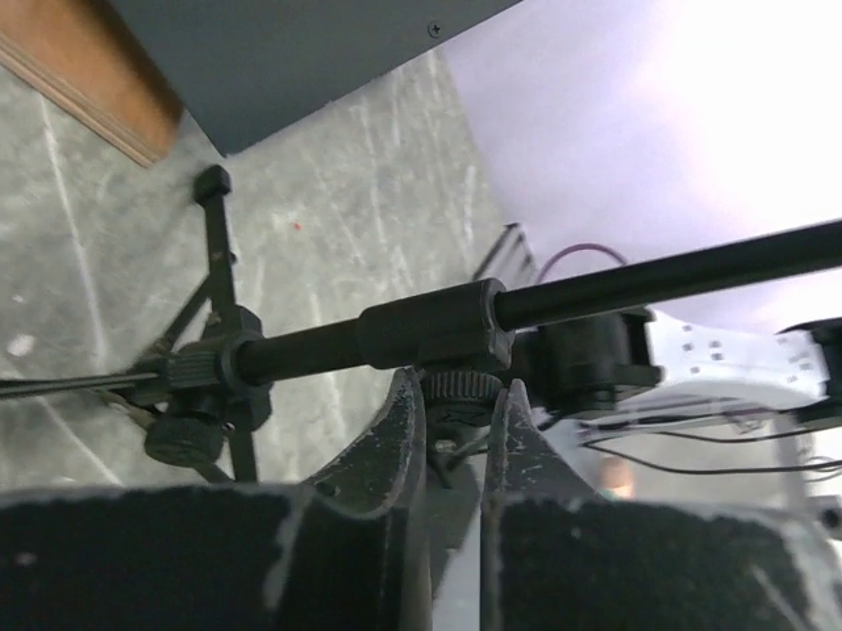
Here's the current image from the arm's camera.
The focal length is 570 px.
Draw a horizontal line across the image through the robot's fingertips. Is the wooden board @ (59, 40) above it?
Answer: Yes.
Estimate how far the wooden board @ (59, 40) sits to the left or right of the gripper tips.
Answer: Left 6.0 inches.
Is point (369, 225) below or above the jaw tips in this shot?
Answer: Above.
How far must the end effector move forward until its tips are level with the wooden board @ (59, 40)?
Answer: About 4.8 inches.
